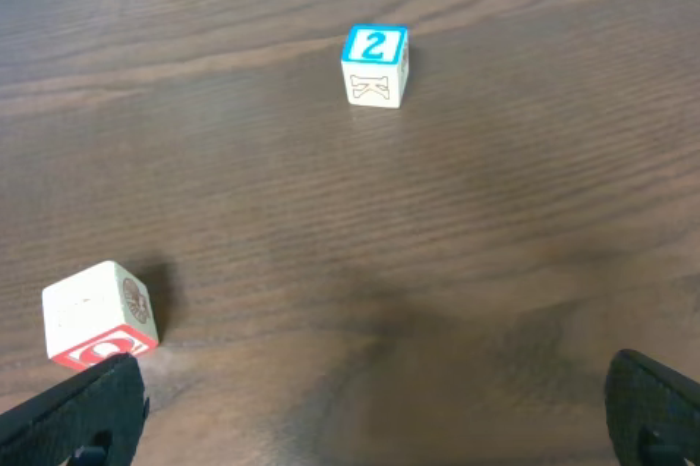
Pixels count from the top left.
- tool-frame move to the block at 374,57: Right by 0.1 inches / up by 1.7 inches / forward by 6.9 inches.
